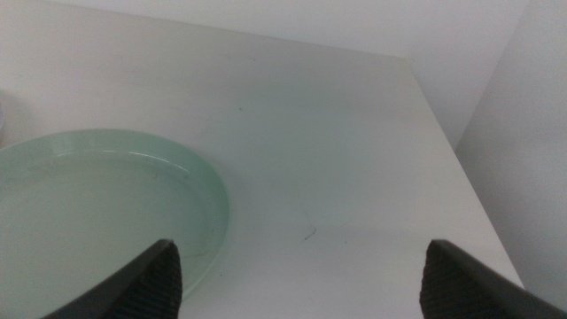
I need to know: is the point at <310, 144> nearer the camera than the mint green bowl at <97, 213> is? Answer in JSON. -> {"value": false}
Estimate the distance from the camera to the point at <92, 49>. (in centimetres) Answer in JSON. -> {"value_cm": 49.7}
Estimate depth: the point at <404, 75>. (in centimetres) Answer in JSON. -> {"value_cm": 57.5}
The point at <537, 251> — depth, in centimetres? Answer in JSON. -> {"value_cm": 48.9}
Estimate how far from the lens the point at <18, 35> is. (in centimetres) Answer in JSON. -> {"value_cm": 49.6}
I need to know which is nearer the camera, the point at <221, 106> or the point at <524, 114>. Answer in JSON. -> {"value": "point at <221, 106>"}
